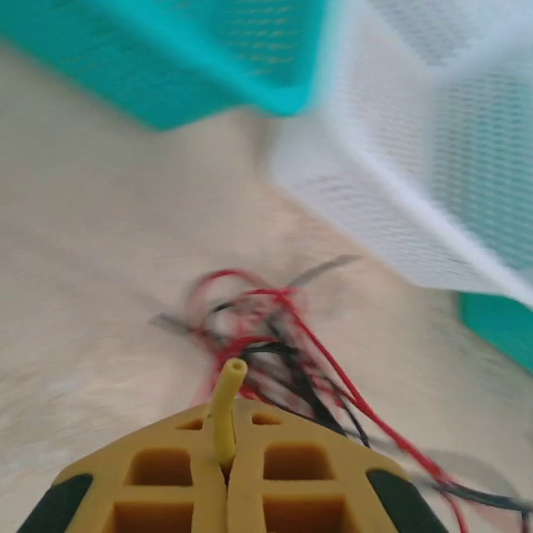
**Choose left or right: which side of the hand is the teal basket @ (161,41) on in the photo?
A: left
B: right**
A

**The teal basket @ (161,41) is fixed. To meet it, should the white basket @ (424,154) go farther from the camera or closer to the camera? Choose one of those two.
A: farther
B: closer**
B

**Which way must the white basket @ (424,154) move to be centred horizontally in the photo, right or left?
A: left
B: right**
A

